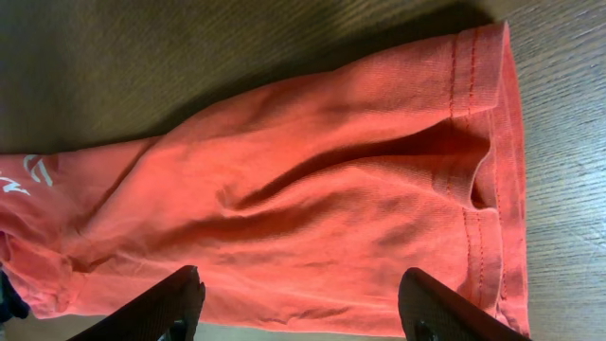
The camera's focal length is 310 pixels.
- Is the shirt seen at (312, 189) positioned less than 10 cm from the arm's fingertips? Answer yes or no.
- yes
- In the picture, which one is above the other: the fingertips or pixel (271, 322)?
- the fingertips
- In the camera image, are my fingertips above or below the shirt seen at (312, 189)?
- below
